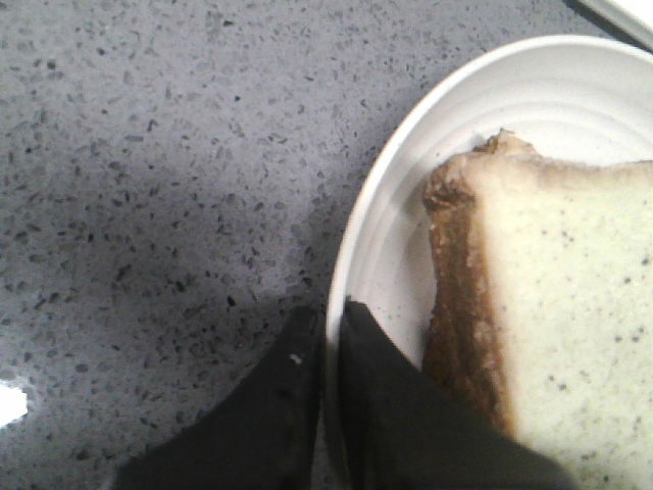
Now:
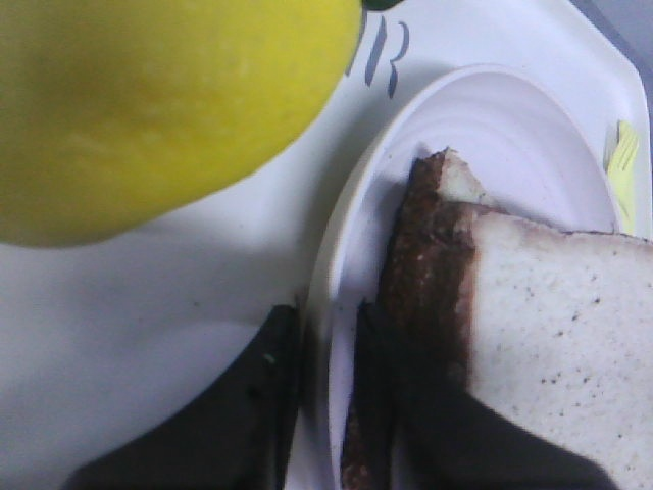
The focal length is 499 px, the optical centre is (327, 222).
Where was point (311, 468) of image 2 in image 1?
out of view
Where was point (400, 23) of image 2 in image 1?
out of view
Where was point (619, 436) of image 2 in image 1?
out of view
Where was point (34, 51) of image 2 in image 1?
out of view
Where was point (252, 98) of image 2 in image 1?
out of view
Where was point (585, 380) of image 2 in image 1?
out of view
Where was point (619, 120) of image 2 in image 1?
out of view
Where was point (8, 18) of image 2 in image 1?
out of view
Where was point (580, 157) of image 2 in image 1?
out of view
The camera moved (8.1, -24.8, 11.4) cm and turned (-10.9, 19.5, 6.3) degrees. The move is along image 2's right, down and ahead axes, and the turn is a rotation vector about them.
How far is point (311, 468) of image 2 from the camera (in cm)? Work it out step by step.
In image 1: out of view, so can't triangulate
Depth ≈ 12.3 cm
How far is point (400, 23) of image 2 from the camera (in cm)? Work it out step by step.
In image 1: out of view, so can't triangulate
Depth ≈ 19.1 cm
